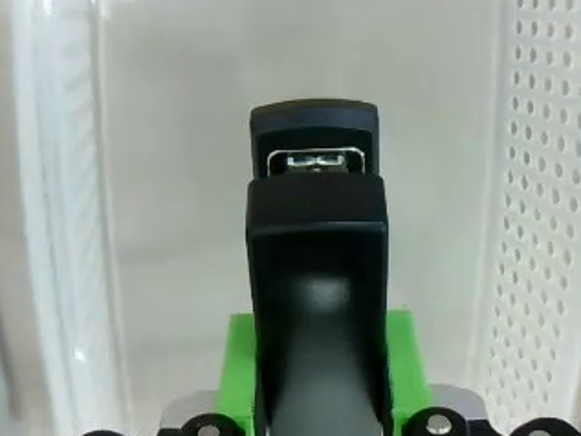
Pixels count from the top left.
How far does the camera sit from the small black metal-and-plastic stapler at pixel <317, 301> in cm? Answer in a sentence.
It's 11.7cm away.
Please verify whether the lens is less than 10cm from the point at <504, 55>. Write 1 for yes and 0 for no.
0
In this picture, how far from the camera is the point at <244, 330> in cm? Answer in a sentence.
I'd say 13.3cm.
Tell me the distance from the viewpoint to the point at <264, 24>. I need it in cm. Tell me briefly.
Maybe 26.7cm.
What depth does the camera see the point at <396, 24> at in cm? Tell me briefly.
Depth: 27.9cm.
